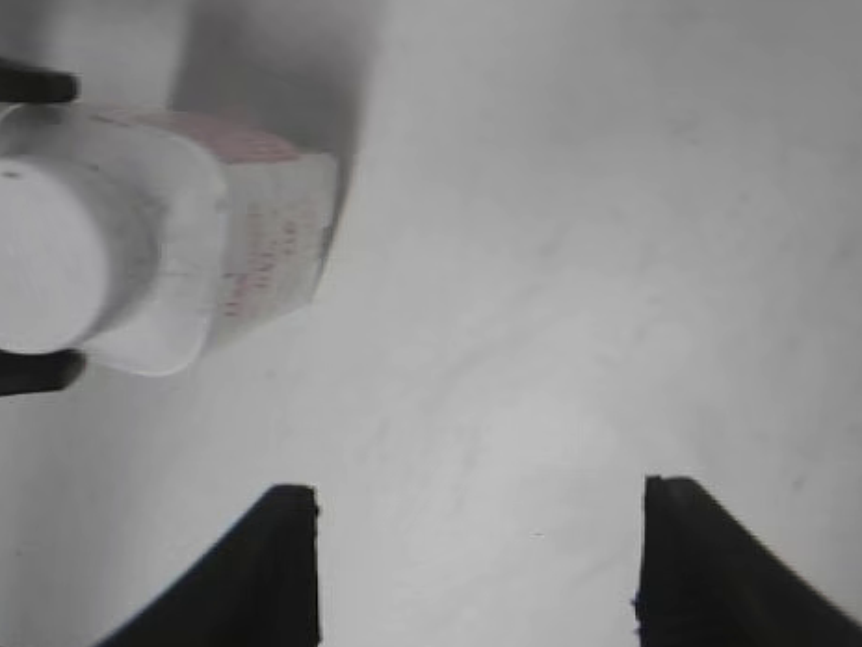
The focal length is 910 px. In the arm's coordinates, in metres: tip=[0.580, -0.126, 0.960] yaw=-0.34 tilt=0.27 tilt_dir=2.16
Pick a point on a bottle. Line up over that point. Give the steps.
Bottle: at (253, 246)
Going straight down, the gripper lands at: (589, 292)
Error right in the picture ~ -0.084 m
Error up in the picture ~ 0.021 m
Picture right, in the arm's axes = (cos(yaw), sin(yaw)) = (cos(-0.34), sin(-0.34)) = (0.943, -0.333)
Picture up, in the arm's axes = (-sin(yaw), cos(yaw)) = (0.333, 0.943)
Move = error right * picture right + error up * picture up = -0.084 * (0.943, -0.333) + 0.021 * (0.333, 0.943) = (-0.072, 0.048) m
New position = tip + move = (0.580, -0.126) + (-0.072, 0.048) = (0.508, -0.078) m
Distance to move = sqrt((-0.072)**2 + 0.048**2) = 0.087 m
Lined up to begin with (within 0.02 m)? 0.087 >= 0.02, so no
